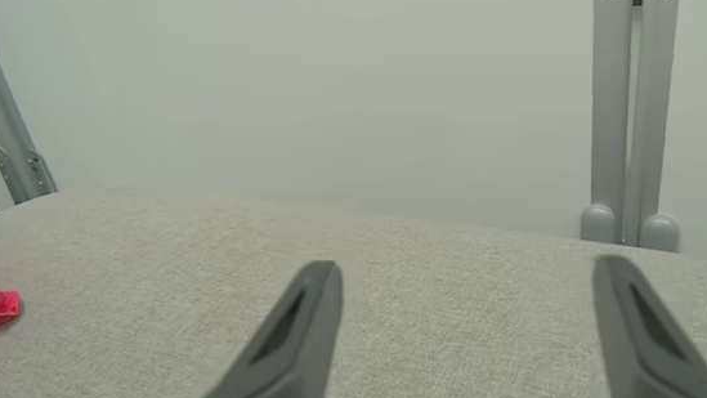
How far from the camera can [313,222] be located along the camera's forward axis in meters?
0.488

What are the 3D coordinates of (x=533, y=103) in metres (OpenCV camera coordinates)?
(0.197, -0.103, 0.676)

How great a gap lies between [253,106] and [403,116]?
23.0 cm

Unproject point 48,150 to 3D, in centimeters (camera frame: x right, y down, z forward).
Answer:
(-52.5, -8.3, 119.4)

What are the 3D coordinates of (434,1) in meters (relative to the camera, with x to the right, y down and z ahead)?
(0.089, -0.211, 0.688)

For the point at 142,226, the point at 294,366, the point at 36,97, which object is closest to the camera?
the point at 294,366

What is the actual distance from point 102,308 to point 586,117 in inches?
19.25

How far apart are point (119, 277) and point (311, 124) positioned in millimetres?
444

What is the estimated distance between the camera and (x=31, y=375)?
36.4 cm

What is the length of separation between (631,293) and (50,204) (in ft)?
2.005

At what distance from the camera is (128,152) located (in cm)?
107.9

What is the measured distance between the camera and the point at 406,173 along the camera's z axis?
2.649 feet

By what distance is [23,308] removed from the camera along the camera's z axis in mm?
432

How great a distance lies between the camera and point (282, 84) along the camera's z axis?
84.9 centimetres

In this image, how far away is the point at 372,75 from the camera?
76.9 cm

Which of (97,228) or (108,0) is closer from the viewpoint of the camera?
(97,228)

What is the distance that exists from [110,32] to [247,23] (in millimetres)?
257

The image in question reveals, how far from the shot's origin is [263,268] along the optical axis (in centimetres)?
42.5

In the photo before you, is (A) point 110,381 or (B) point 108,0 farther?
(B) point 108,0

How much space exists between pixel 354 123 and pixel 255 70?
15.4cm

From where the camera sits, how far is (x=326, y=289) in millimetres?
103

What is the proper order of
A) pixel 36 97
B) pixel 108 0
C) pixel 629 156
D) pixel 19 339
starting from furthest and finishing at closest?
pixel 36 97
pixel 108 0
pixel 629 156
pixel 19 339

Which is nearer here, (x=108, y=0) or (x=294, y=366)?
(x=294, y=366)
